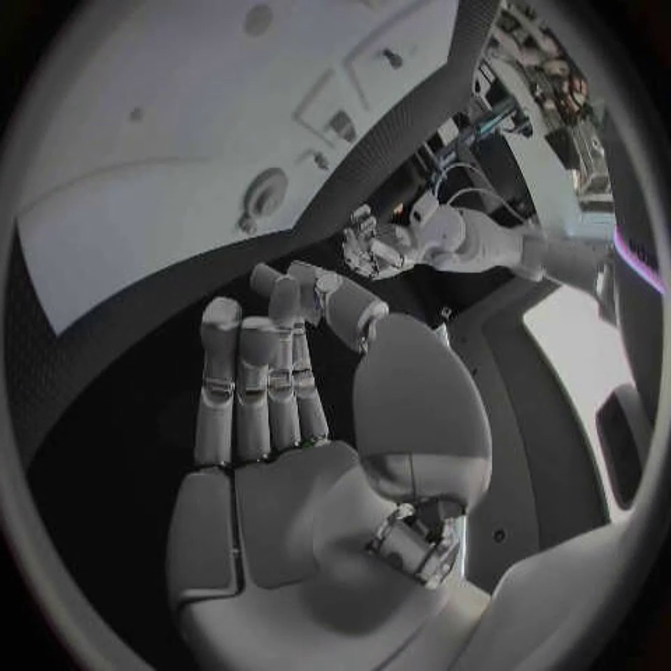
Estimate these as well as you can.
What distance is the small disc @ (262, 195) from the camera at? Answer in a sentence. Answer: The small disc @ (262, 195) appears at a camera distance of 0.189 m.
If I'm looking through this camera, how far away is the surface at (457, 147)? Answer in a sentence. Answer: Looking through the camera, the surface at (457, 147) is about 0.662 m away.
Tell me the distance between the camera and the surface at (418, 136). Answer in a sentence. Answer: The z-distance from the camera to the surface at (418, 136) is 0.381 m.
What's the range from the camera to the surface at (174, 246)? Answer in a sentence. Answer: In this image, the depth of the surface at (174, 246) is roughly 0.144 m.
From the camera's point of view, is the surface at (442, 215) or the surface at (188, 176) farther away? Answer in a sentence. Answer: Ranking the surface at (188, 176) and the surface at (442, 215) by depth, the farther comes out as the surface at (442, 215).
How far apart are the surface at (485, 336) and the small disc @ (262, 195) in real space, point to point? Answer in a sentence. Answer: The distance separating the surface at (485, 336) and the small disc @ (262, 195) is roughly 2.655 m.
How far does the camera sit from the surface at (485, 336)? Answer in a sentence. Answer: The scene depth at the surface at (485, 336) is 1.893 m.
What's the depth to the surface at (189, 248)? Answer in a sentence. Answer: Seen from the camera, the surface at (189, 248) lies at a depth of 0.167 m.
